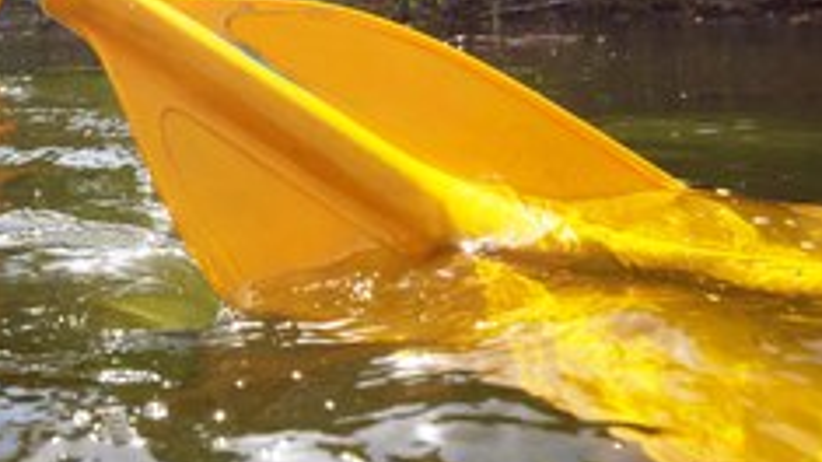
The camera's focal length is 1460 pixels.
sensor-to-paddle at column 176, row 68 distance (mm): 634
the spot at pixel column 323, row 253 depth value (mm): 598
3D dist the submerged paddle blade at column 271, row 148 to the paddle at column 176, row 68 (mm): 55
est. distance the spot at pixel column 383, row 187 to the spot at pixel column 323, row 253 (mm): 36
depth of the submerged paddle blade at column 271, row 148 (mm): 616
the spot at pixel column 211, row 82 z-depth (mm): 628
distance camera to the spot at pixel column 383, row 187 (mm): 599
